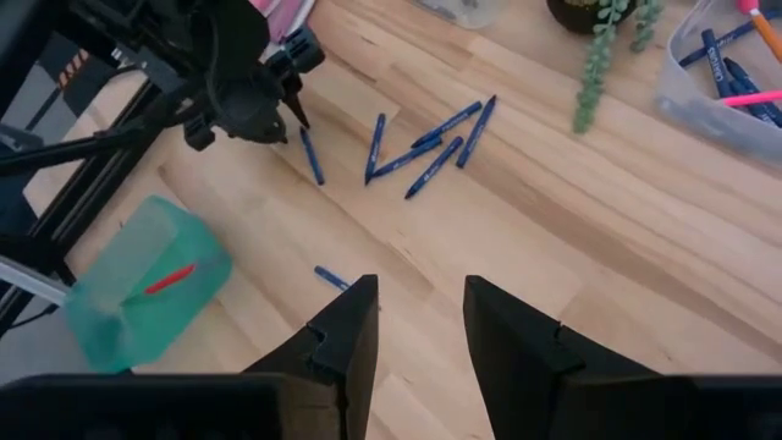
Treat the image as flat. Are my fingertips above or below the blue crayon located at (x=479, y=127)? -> Below.
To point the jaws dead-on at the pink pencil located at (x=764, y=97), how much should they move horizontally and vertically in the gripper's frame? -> 29.0 centimeters right, 3.9 centimeters up.
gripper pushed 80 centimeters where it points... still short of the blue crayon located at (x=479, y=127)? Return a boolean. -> False
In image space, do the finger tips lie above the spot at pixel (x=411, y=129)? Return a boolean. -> False.
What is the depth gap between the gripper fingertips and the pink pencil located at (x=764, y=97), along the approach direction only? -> 23.4 centimeters.
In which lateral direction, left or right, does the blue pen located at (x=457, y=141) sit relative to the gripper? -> Right.
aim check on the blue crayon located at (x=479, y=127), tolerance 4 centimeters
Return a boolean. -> False
